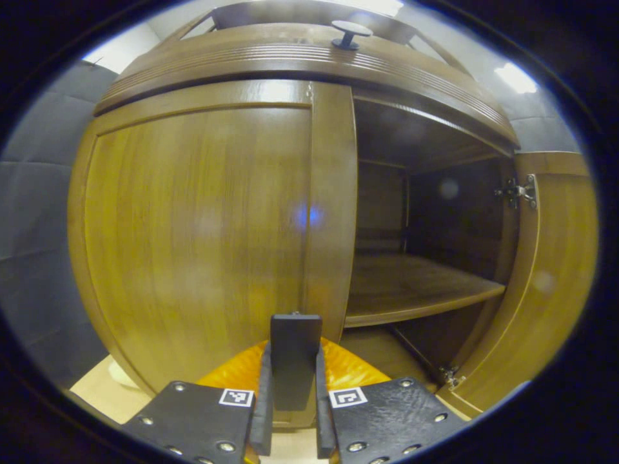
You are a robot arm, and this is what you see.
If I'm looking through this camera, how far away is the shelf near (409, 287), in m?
0.224
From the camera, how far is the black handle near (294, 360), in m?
0.105
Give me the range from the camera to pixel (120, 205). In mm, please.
128
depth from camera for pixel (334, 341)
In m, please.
0.153
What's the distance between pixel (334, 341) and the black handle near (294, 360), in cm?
5.8
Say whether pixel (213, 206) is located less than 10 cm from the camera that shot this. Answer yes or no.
No.
